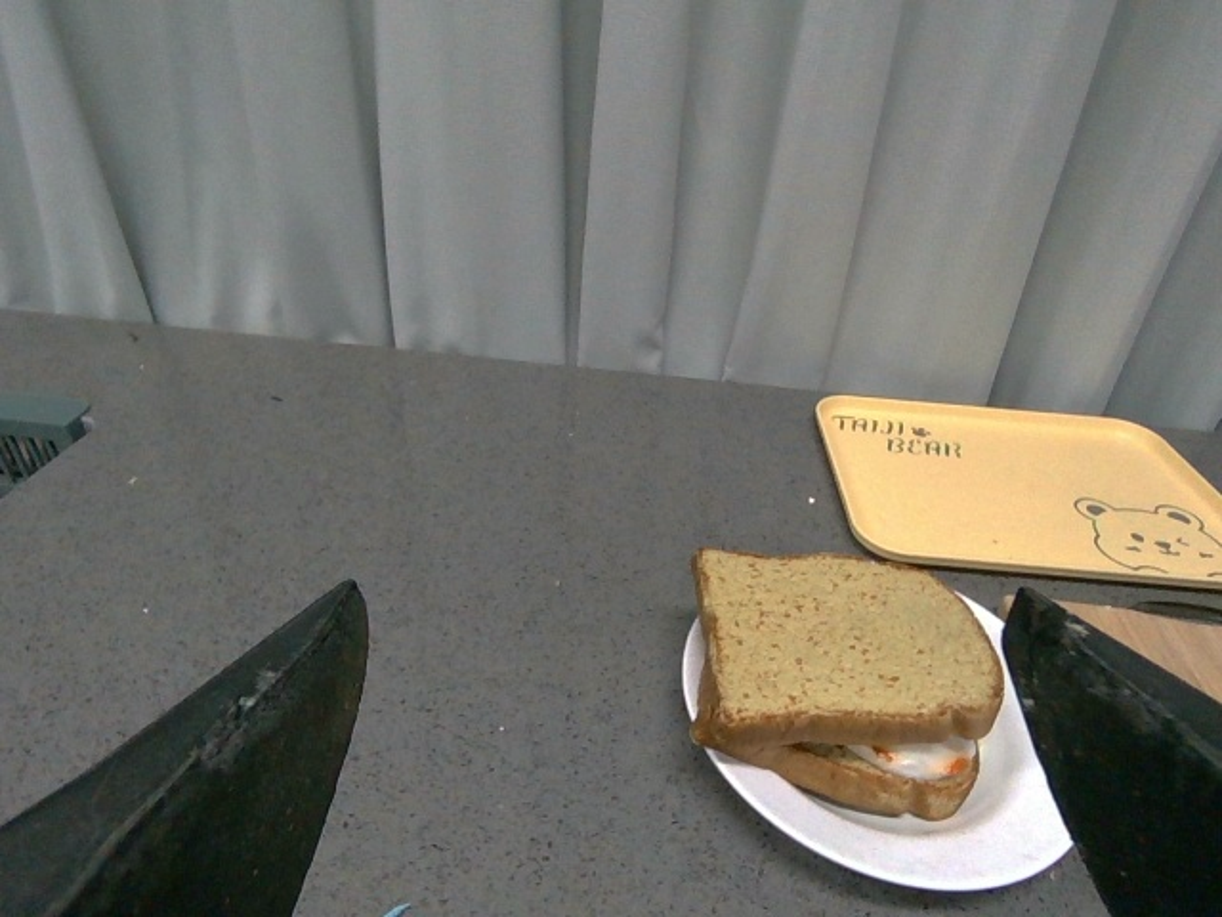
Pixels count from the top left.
<question>Would a 5.8 cm slot accommodate the bread located at column 833, row 650 widthwise? (yes/no)</question>
<answer>No</answer>
